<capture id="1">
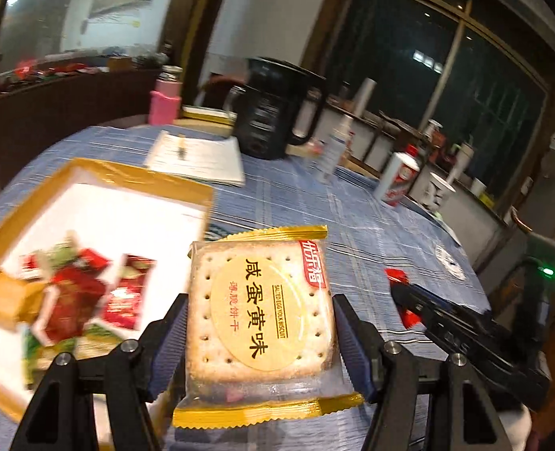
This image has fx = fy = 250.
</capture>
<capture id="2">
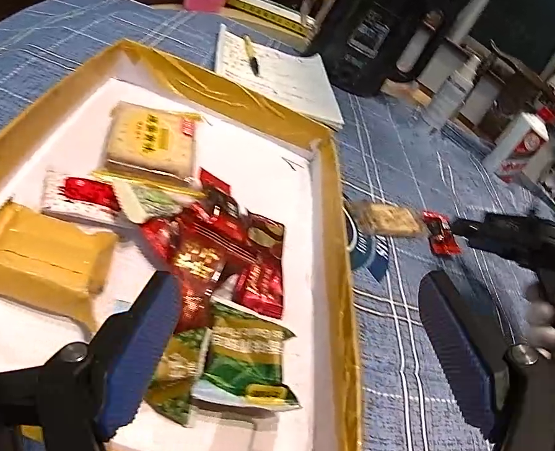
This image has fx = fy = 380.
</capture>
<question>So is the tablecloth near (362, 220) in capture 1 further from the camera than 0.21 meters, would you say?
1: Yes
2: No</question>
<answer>1</answer>
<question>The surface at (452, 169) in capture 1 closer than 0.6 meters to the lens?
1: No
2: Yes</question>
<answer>1</answer>
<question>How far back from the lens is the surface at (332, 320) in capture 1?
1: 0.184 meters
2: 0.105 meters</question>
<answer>2</answer>
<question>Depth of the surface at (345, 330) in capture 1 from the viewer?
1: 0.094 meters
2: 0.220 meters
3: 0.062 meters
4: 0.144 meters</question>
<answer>1</answer>
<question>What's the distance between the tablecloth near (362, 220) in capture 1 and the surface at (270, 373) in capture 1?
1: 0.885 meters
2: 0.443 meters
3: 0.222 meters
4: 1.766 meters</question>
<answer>2</answer>
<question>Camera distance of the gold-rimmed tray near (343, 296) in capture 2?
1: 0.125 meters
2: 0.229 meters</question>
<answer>2</answer>
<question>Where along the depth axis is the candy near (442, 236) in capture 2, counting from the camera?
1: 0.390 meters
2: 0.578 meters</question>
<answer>1</answer>
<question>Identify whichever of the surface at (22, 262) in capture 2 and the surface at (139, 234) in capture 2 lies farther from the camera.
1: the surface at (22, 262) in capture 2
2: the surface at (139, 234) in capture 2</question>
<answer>2</answer>
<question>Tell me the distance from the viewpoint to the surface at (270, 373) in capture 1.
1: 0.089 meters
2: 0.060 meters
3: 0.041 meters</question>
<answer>1</answer>
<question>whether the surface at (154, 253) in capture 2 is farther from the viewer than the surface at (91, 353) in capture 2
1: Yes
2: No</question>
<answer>1</answer>
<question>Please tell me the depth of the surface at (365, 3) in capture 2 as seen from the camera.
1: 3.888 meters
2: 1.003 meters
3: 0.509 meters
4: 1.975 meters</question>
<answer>3</answer>
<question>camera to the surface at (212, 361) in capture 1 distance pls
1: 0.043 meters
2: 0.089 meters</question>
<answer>2</answer>
